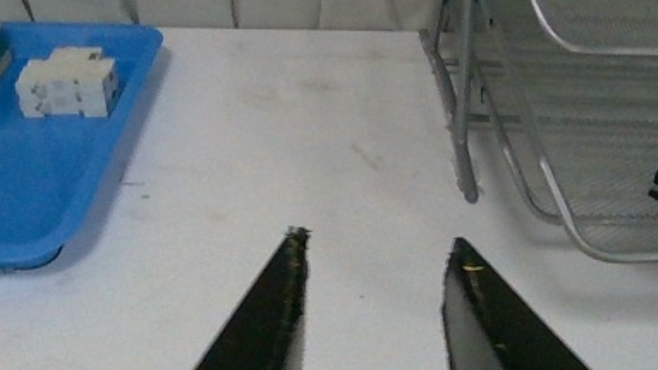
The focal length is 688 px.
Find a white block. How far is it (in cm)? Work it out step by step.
Location: (65, 83)
Endpoints: (16, 82), (117, 82)
Apparent span = 117 - 16 = 101 px
True span ≈ 8.3 cm
Distance = focal length * true span / apparent span = 688 * 8.3 / 101 = 56.5 cm
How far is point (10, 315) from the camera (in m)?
0.410
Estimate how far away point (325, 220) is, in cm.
49.0
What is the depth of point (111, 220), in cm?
48.4
